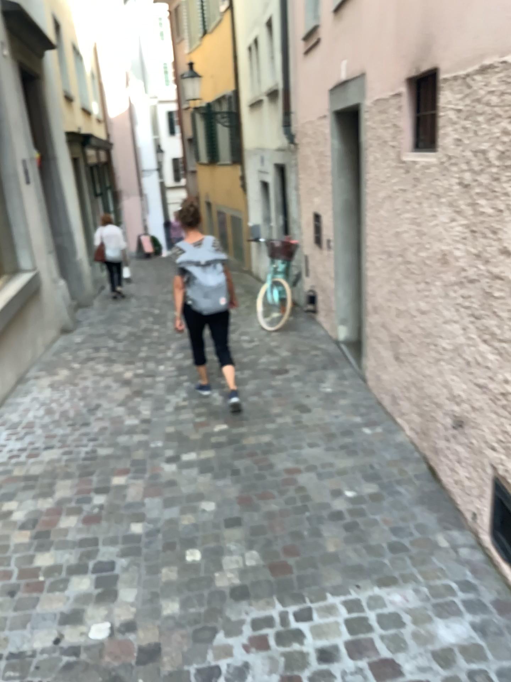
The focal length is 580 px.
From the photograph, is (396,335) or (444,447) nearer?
(444,447)

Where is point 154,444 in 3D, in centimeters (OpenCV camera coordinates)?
(-65, 73, 378)

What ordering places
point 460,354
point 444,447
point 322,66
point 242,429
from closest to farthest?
1. point 460,354
2. point 444,447
3. point 242,429
4. point 322,66

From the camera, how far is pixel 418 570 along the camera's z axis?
91.2 inches

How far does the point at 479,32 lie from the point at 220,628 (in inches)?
92.1

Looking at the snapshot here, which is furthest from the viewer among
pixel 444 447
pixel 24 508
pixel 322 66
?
pixel 322 66

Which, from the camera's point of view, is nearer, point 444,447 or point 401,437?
point 444,447

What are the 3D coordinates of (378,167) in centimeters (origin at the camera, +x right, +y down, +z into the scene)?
(74, -99, 346)

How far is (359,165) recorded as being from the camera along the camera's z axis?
4109 millimetres

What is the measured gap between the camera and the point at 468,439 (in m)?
2.44

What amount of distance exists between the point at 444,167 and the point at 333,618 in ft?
6.07

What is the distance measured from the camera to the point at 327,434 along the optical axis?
3699 millimetres

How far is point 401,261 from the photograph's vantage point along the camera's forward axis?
3.20 meters

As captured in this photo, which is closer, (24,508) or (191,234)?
(24,508)

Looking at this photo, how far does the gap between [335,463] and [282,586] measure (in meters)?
1.07

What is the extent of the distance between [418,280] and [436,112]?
0.82 metres

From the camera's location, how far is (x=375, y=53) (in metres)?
3.31

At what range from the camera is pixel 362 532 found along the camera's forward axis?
2.60 m

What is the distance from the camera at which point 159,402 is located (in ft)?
15.0

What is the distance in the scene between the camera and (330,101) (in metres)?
4.33

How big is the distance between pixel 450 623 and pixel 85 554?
1.56 meters

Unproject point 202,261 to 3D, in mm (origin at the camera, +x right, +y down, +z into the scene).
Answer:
(-380, -528, 4211)

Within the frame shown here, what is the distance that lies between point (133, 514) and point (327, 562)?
1.06 meters
